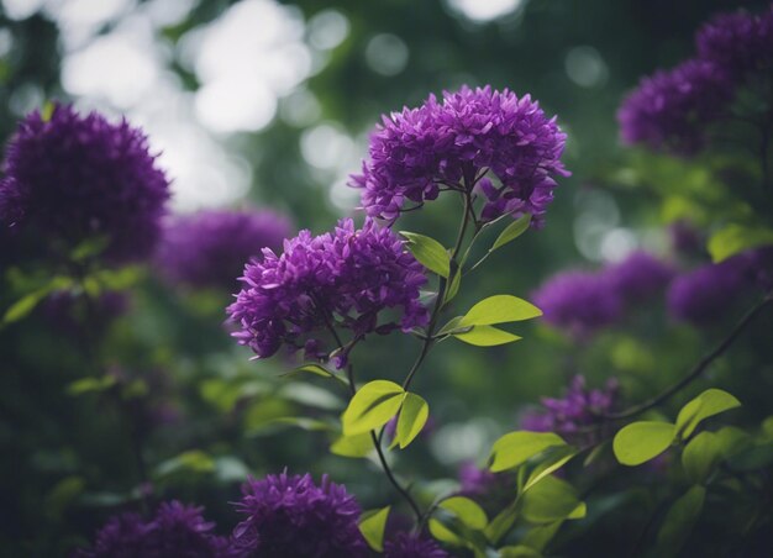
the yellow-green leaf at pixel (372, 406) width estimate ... 2.0 cm
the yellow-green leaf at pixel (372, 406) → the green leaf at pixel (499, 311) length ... 7.5 cm
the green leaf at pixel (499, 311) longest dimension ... 3.8 cm
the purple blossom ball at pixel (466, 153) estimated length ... 10.4 cm
